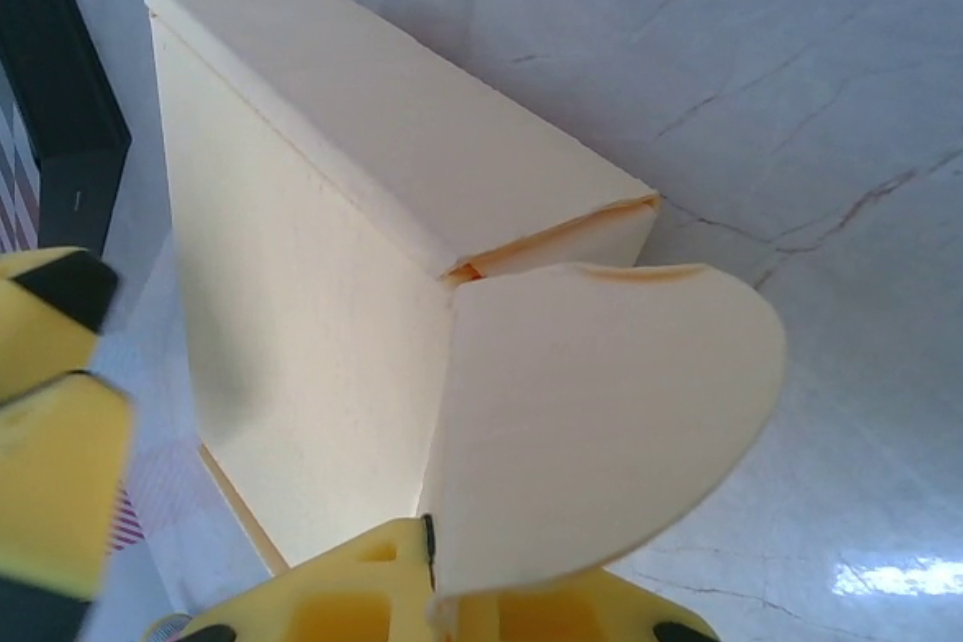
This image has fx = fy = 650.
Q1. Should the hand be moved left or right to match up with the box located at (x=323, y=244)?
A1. left

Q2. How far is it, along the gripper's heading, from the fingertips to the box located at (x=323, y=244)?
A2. approx. 27 millimeters

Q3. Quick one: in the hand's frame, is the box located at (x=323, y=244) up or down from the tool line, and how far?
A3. up: 38 millimeters

